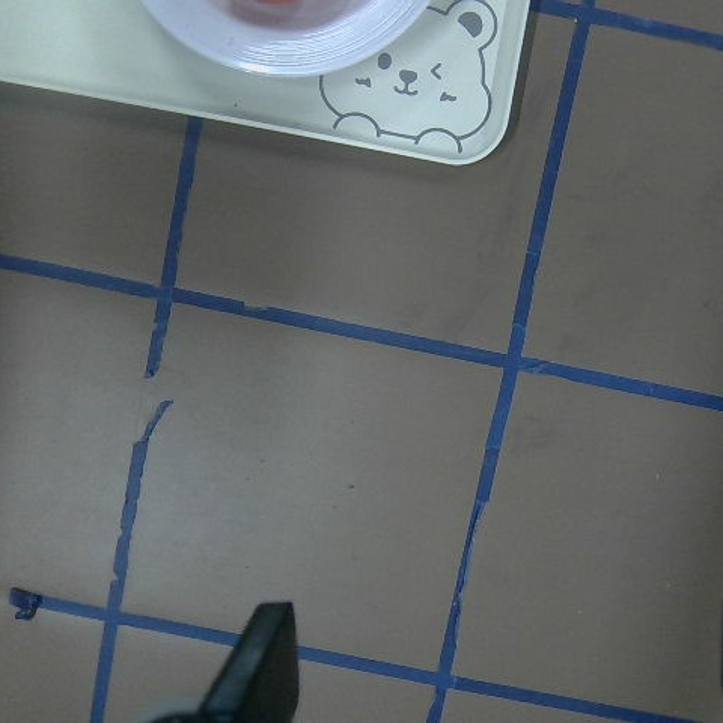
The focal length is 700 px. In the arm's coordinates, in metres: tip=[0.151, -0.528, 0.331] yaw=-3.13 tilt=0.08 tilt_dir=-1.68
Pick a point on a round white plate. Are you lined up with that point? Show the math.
Round white plate: pixel (302, 36)
Where the gripper would land: (468, 428)
Gap right in the picture ≈ -0.104 m
Gap up in the picture ≈ 0.264 m
Picture right, in the arm's axes = (cos(yaw), sin(yaw)) = (cos(-3.13), sin(-3.13)) = (-1.000, -0.012)
Picture up, in the arm's axes = (-sin(yaw), cos(yaw)) = (0.012, -1.000)
Move = gap right × picture right + gap up × picture up = -0.104 × (-1.000, -0.012) + 0.264 × (0.012, -1.000) = (0.107, -0.263) m
Goal = tip + move = (0.151, -0.528) + (0.107, -0.263) = (0.258, -0.791) m
Distance to move = √(0.107² + (-0.263)²) = 0.284 m
Lined up (within 0.02 m)? 0.284 ≥ 0.02, so no
